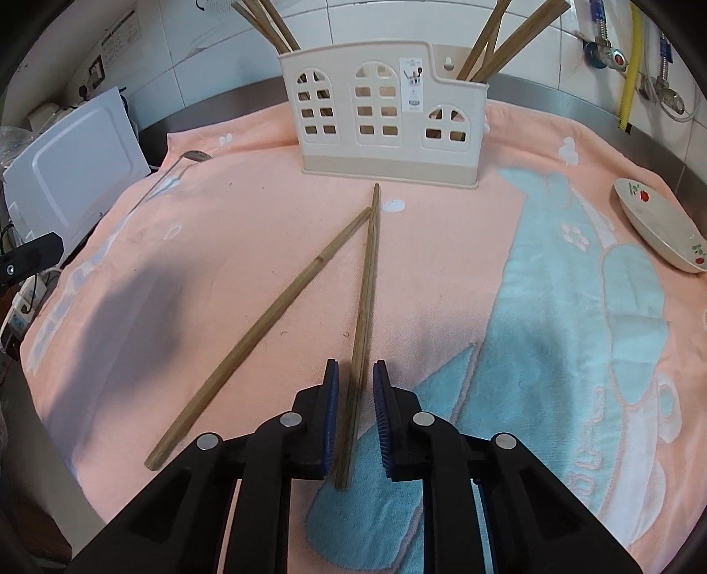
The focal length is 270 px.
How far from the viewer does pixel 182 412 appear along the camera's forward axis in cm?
12.2

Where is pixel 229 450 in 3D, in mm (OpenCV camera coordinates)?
(-38, 46, 67)

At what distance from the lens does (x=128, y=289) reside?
19.6cm

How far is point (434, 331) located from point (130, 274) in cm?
28.6

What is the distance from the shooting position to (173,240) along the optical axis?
0.233m

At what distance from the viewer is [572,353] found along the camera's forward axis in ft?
0.385

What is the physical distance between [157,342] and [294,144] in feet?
1.091

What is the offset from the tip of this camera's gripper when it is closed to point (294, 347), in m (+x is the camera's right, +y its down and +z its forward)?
(-0.033, -0.011, 0.015)

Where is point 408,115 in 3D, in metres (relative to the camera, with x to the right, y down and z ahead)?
(0.049, -0.161, 0.193)

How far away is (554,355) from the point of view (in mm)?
120

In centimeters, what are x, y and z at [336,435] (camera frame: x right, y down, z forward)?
(-0.7, 6.1, 11.3)

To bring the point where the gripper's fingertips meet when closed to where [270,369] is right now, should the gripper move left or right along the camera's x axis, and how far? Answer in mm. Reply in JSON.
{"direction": "left", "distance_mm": 45}

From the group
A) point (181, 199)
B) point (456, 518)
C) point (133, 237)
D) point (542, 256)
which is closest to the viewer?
point (456, 518)

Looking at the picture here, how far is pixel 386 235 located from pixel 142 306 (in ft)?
0.691

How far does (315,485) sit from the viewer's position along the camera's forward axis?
0.098 meters

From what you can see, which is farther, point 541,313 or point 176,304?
point 176,304

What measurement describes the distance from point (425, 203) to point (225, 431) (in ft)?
0.731

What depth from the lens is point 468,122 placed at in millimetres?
183

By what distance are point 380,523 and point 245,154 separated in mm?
458

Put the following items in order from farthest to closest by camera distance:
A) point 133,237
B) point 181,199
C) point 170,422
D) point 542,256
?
point 181,199, point 133,237, point 542,256, point 170,422

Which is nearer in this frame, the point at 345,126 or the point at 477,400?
the point at 477,400

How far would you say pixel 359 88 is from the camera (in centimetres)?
18.4

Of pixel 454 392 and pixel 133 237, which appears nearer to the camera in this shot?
pixel 454 392

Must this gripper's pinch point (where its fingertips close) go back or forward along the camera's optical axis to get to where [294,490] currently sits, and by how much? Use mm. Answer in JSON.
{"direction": "back", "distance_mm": 32}

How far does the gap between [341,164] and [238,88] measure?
0.299 m

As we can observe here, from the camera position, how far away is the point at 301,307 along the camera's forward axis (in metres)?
0.161

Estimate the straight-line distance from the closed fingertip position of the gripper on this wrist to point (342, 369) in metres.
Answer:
0.007
